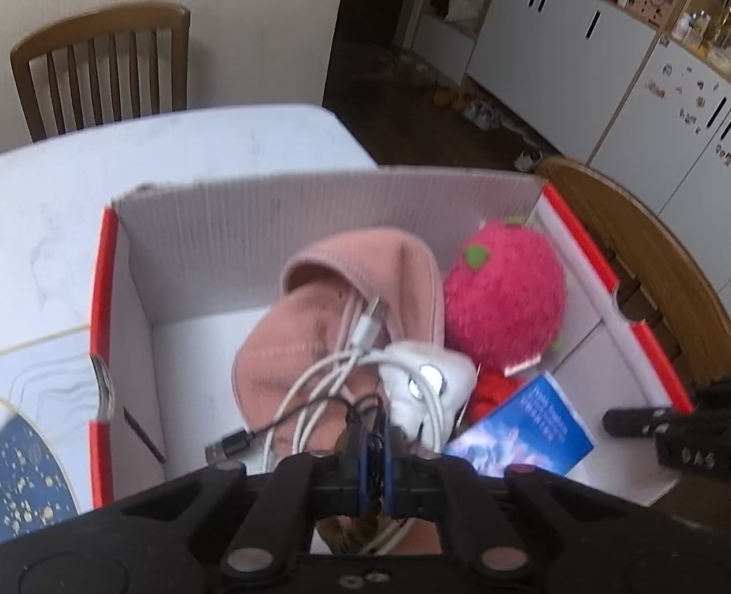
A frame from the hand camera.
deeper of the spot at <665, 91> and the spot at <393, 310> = The spot at <665, 91>
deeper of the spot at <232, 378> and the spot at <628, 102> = The spot at <628, 102>
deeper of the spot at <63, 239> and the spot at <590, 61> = The spot at <590, 61>
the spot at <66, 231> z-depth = 315 mm
